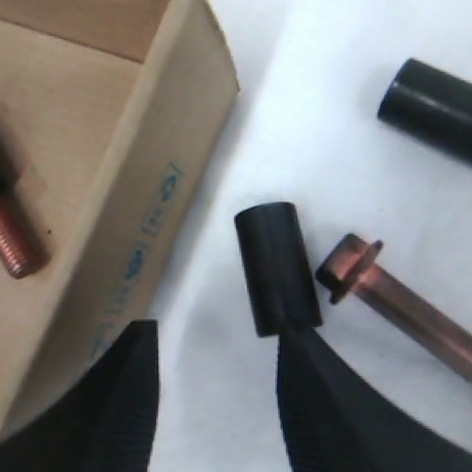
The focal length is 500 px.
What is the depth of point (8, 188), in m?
0.159
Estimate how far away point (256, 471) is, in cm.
13.0
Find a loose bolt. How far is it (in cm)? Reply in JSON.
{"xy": [426, 327], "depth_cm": 11.9}
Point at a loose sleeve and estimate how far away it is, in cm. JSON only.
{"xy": [275, 268], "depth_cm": 13.2}
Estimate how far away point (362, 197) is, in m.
0.135
